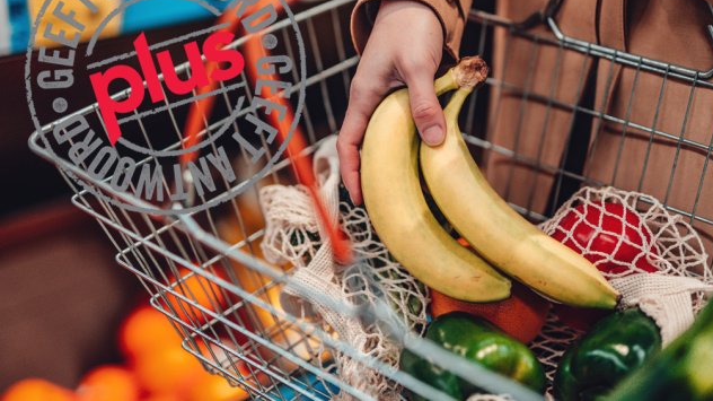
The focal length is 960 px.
Relative to the camera, the white net bag at 639,252 sits at a depth of 0.713 m.
Physically, the orange fruit at 502,312 is about 0.081 m in length.
Based on the photo, the length of the bunch of bananas is estimated at 0.216 m.
In reality, the banana at 505,221 is 0.038 m wide.
